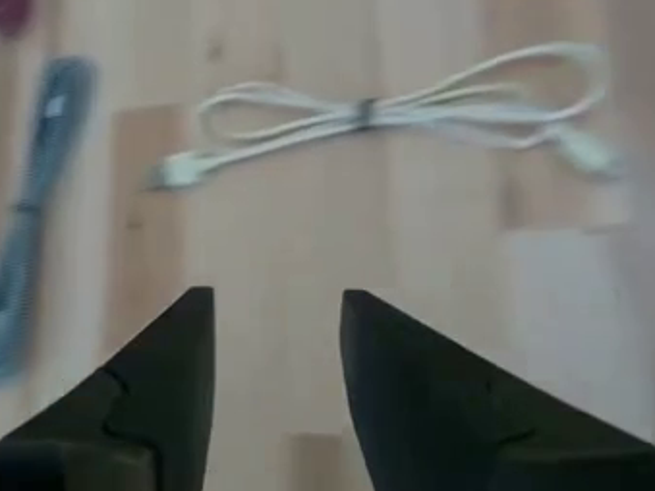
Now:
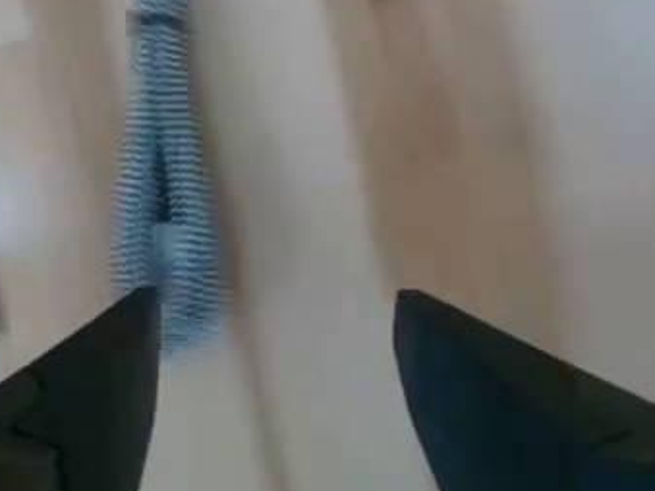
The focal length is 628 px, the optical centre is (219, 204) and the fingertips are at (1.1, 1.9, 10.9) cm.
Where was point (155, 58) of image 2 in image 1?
[21, 228]
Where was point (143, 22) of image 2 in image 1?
[20, 208]
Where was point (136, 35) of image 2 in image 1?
[17, 213]
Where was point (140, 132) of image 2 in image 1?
[2, 263]
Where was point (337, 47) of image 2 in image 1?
[108, 245]
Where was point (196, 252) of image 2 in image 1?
[16, 332]
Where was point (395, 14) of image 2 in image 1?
[137, 235]
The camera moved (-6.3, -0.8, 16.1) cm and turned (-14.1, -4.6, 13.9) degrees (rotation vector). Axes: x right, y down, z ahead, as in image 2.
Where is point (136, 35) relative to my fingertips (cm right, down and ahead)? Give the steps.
In image 1: (17, 213)
Lens distortion: small
With the camera's turn undone = (17, 213) rotated by (14.1, 4.6, -13.9) degrees = (57, 102)
Disparity in x = 57 - 136 = -79 px
Pixels from centre = 57 - 219 = -162 px
Depth = (focal length * move right - pixels from centre * move ahead) / disparity = (628 * (-6.3) - (-162) * 16.1) / (-79) = (-3956.4 - (-2608.2)) / (-79) = -1348.2 / (-79) = 17.1 cm
Right of the camera = (x - centre x) * depth / focal length = (136 - 219) * 17.1 / 628 = -2.3 cm
Down from the camera = (y - centre y) * depth / focal length = (35 - 204) * 17.1 / 628 = -4.6 cm
Offset = (right, down, depth) - fingertips = (-2.3, -4.6, 17.1) - (1.1, 1.9, 10.9) = (-3.4, -6.5, 6.2) cm
Between the fingers? no
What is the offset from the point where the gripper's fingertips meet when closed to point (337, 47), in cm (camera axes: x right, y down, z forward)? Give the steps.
In image 1: (108, 245)
Lens distortion: small
With the camera's turn undone = (108, 245) rotated by (14.1, 4.6, -13.9) degrees = (153, 111)
Disparity in x = 153 - 337 = -184 px
Pixels from centre = 153 - 219 = -66 px
Depth = (focal length * move right - pixels from centre * move ahead) / disparity = (628 * (-6.3) - (-66) * 16.1) / (-184) = (-3956.4 - (-1062.6)) / (-184) = -2893.8 / (-184) = 15.7 cm
Right of the camera = (x - centre x) * depth / focal length = (337 - 219) * 15.7 / 628 = 2.9 cm
Down from the camera = (y - centre y) * depth / focal length = (47 - 204) * 15.7 / 628 = -3.9 cm
Offset = (right, down, depth) - fingertips = (2.9, -3.9, 15.7) - (1.1, 1.9, 10.9) = (1.8, -5.8, 4.8) cm
Between the fingers? no
